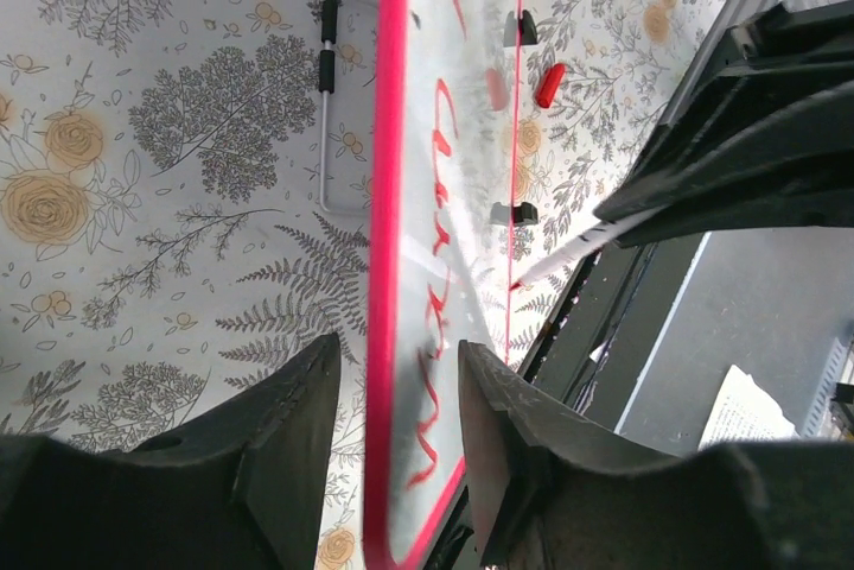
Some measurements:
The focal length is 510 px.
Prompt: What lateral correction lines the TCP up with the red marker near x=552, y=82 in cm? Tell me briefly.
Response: Probably 12.8 cm right.

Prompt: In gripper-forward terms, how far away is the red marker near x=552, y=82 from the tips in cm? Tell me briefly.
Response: Roughly 33.9 cm ahead of the tips.

